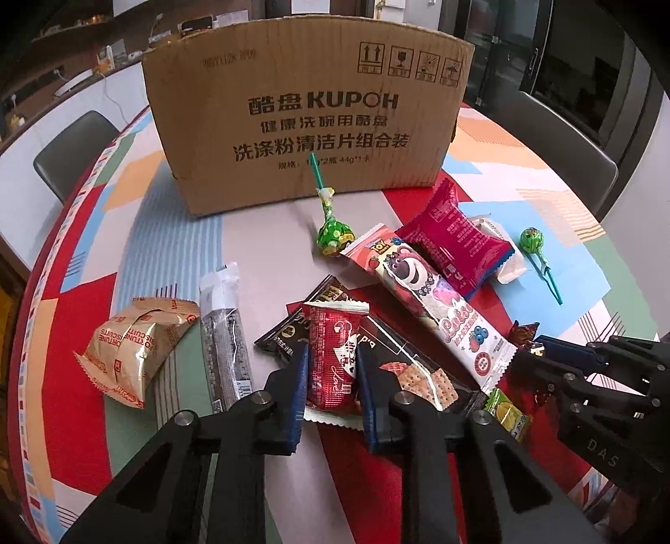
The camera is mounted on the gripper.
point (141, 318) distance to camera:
5 in
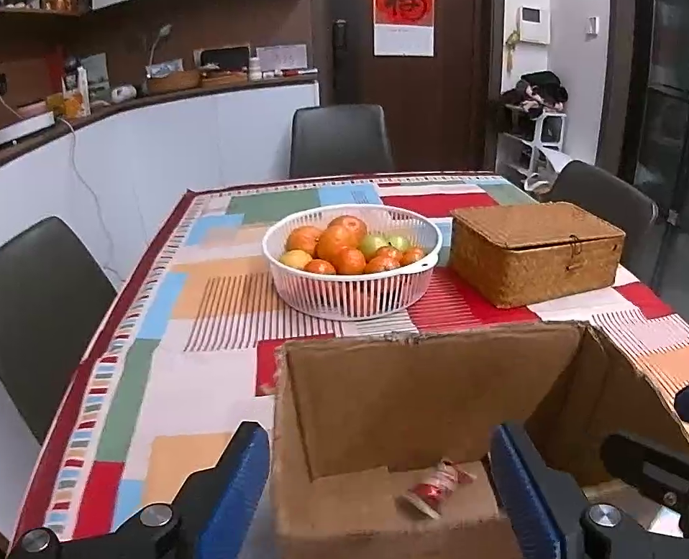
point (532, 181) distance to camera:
80 in
